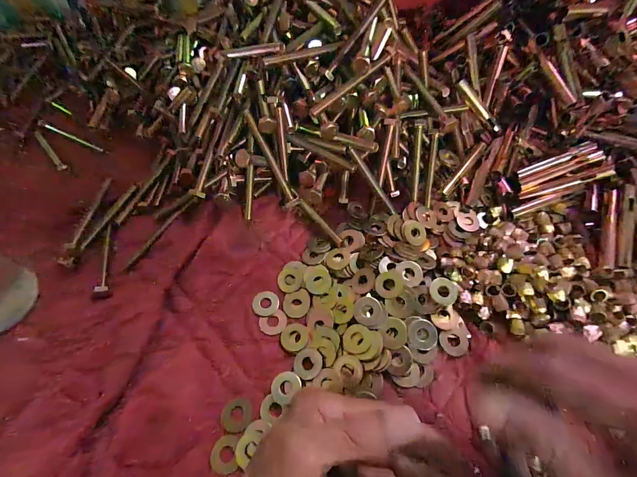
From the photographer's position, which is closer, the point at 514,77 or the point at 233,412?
the point at 233,412

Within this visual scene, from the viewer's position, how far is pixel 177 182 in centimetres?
36.9

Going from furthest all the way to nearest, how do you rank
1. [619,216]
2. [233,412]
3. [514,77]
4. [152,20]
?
[152,20] → [514,77] → [619,216] → [233,412]

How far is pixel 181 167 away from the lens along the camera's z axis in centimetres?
37.0

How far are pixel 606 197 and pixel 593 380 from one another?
0.838ft

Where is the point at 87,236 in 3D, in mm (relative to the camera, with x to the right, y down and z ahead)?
(-240, -2, 329)

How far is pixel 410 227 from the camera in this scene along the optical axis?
0.311 meters

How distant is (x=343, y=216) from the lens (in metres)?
0.332

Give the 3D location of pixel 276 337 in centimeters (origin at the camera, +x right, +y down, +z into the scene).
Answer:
(-3.7, 8.8, 27.7)

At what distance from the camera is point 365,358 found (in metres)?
0.255

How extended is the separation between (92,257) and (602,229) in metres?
0.510

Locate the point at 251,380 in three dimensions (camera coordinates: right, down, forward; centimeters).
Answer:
(-5.5, 11.8, 26.1)

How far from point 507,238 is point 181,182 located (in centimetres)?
35.7

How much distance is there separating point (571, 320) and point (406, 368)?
0.141 m

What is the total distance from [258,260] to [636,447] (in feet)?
0.907

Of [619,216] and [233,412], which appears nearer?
[233,412]

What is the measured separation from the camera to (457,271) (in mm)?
282

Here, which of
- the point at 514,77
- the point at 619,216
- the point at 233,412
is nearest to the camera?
the point at 233,412

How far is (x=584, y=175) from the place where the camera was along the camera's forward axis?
0.309 meters

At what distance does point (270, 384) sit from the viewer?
0.850 feet

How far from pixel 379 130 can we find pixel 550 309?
0.225 meters

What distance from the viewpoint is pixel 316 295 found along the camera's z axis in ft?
0.966
